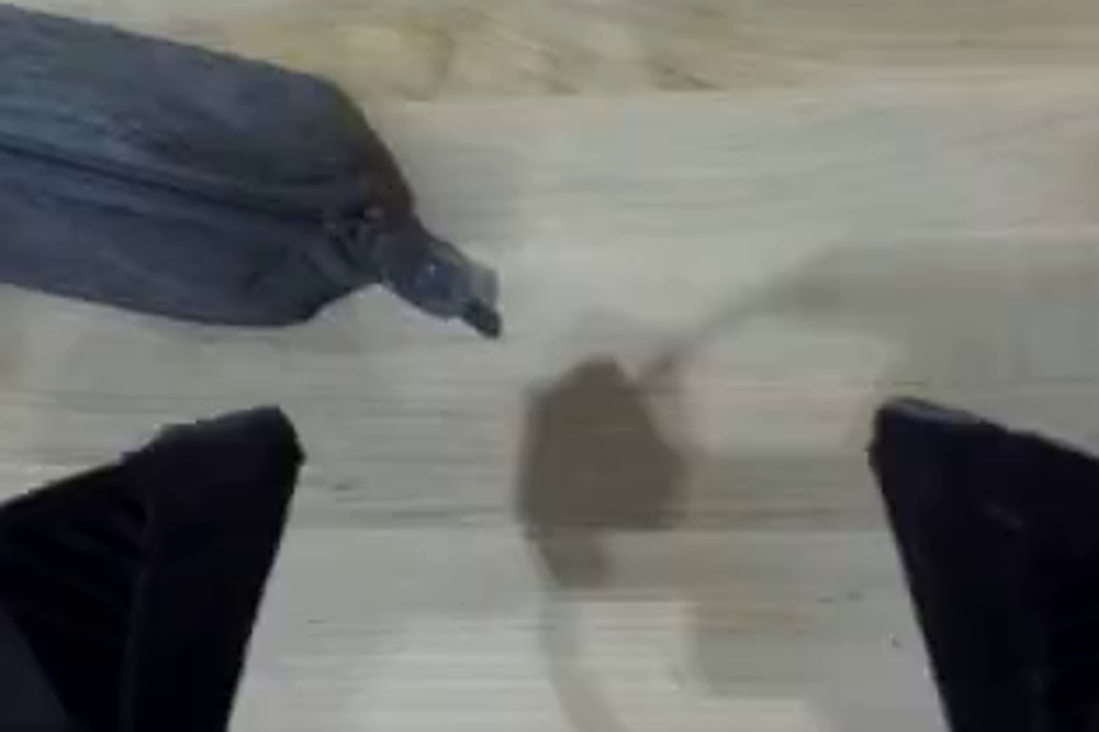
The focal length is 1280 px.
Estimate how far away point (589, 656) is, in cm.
39.7
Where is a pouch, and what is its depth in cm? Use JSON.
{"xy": [36, 152], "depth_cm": 32.6}
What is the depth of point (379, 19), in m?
0.412
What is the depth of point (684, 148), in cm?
39.9
